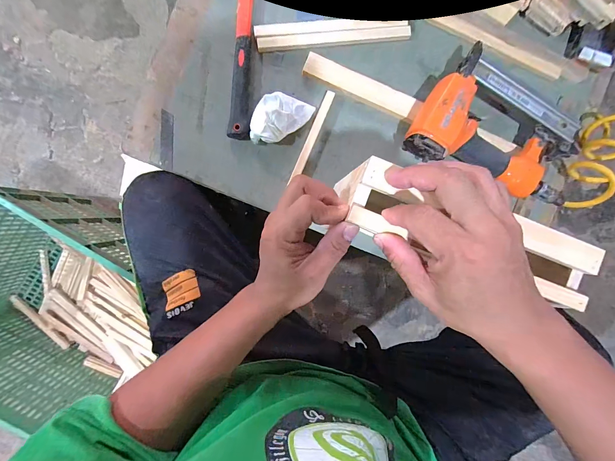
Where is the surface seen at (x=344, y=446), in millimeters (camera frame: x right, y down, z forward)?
(31, 183, 251)

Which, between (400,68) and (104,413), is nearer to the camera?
(104,413)

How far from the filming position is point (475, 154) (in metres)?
0.414

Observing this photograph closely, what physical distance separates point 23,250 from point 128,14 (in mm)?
734

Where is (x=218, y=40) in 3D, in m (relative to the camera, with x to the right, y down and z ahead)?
(-0.129, -0.276, 0.429)

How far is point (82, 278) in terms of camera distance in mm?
837

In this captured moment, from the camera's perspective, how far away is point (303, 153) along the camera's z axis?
0.439 meters

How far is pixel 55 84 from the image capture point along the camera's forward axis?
86.2cm

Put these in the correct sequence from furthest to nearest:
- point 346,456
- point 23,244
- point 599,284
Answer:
point 599,284 → point 23,244 → point 346,456

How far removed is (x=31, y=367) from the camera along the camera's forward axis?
75.1 centimetres

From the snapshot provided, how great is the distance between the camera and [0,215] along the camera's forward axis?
2.210 feet

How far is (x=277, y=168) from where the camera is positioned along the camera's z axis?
44.7 centimetres

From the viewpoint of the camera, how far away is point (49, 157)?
2.836 feet

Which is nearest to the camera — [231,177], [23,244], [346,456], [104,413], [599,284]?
[346,456]

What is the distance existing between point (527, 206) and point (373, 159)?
35.5cm

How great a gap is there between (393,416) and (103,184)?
969 millimetres

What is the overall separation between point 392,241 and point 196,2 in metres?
0.454

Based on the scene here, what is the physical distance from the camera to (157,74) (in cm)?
43.0

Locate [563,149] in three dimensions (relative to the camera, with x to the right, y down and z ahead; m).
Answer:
(0.379, -0.121, 0.437)

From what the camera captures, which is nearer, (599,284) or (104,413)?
(104,413)

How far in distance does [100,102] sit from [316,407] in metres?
1.015

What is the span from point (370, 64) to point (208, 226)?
34.6cm
